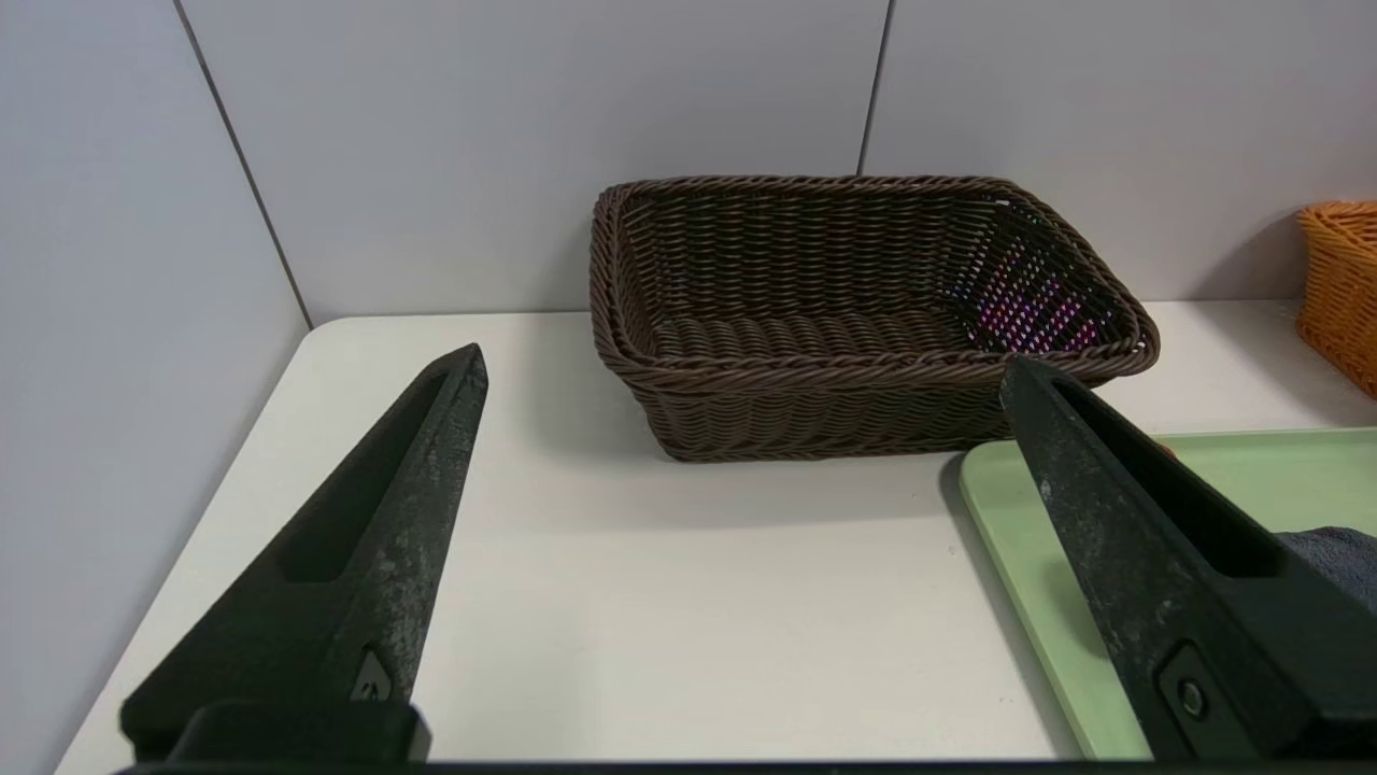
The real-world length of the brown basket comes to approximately 294 mm.
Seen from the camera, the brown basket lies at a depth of 511 mm.
